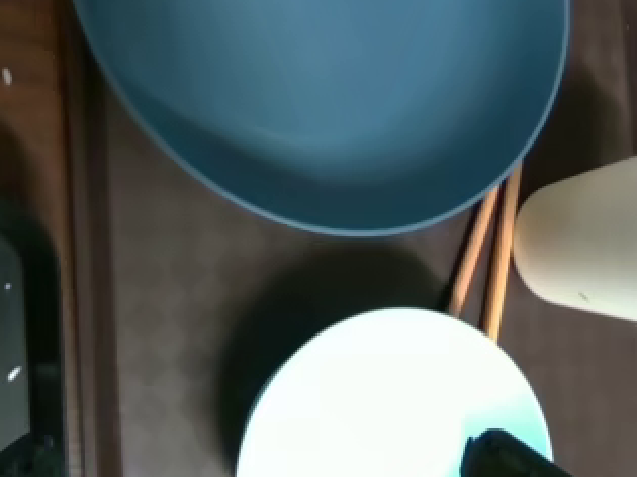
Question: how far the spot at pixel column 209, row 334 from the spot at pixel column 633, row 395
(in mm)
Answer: 228

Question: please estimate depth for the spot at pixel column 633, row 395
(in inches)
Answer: 13.8

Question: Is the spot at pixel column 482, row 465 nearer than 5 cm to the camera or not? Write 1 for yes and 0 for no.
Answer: 0

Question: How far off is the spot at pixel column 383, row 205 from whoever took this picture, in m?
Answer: 0.256

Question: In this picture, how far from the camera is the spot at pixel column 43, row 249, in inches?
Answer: 9.0

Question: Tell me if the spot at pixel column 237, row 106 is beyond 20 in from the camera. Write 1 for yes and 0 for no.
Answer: 0

